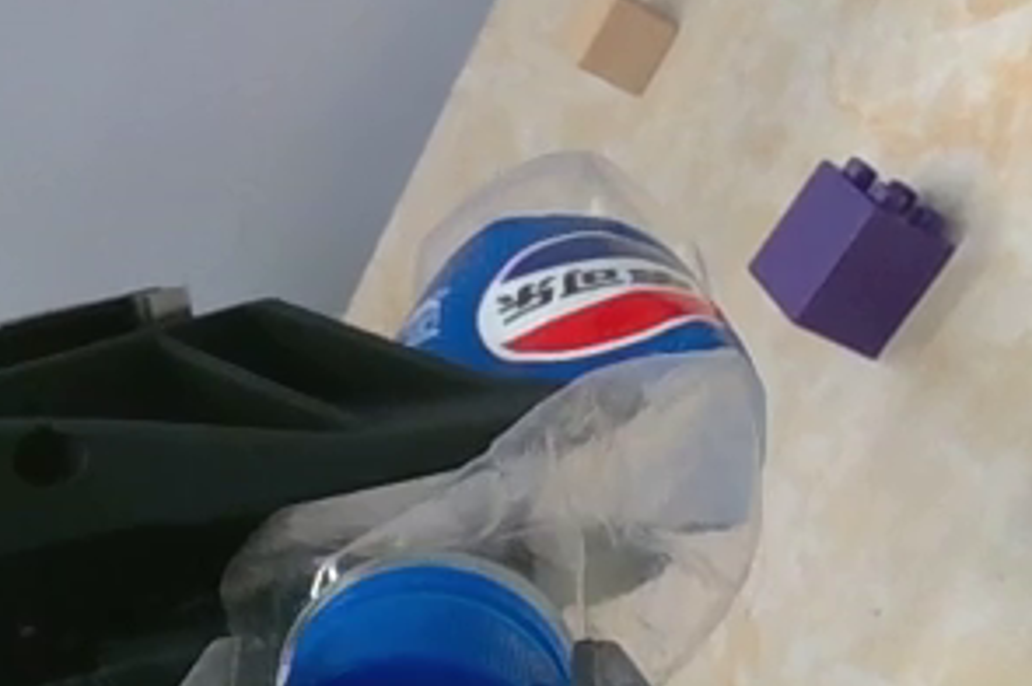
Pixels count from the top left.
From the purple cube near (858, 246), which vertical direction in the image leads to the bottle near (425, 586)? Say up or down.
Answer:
Down.
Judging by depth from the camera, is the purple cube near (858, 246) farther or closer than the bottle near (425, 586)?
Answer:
Farther.
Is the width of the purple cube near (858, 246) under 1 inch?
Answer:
No.
